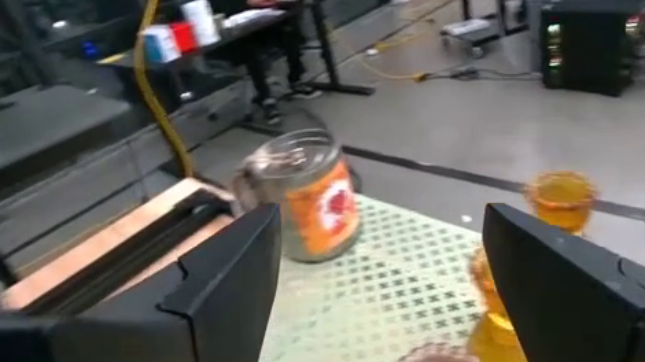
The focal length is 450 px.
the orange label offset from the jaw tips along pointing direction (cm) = 21.7
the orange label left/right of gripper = left
